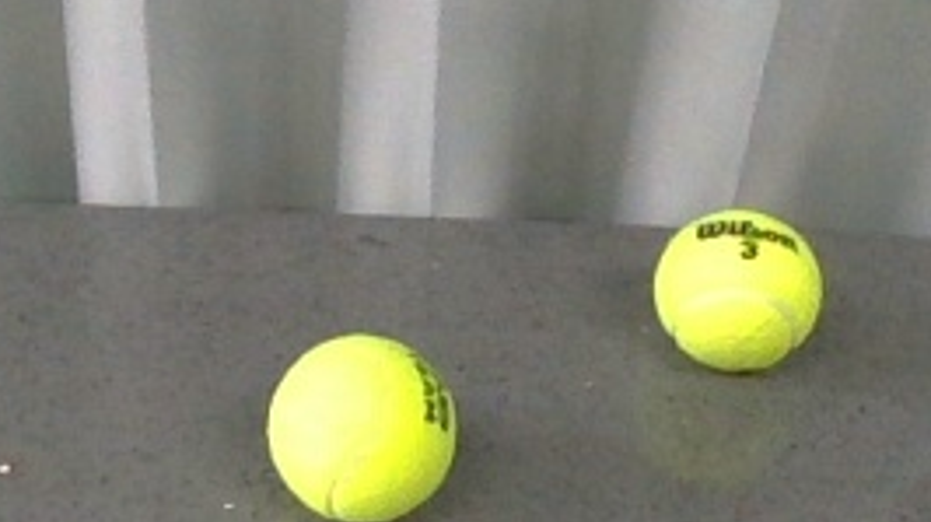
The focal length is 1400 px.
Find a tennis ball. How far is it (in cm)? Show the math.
Position in the image: (362, 429)
Edges: (294, 363), (428, 497)
Size in pixels = √((428 − 294)² + (497 − 363)²) = 190 px
Physical size ≈ 6.6 cm
Depth = focal length × physical size ÷ size in pixels = 1400 × 6.6 ÷ 190 = 48.6 cm
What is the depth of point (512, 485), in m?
0.533
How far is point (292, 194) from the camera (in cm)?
72.1
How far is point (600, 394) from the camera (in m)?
0.589
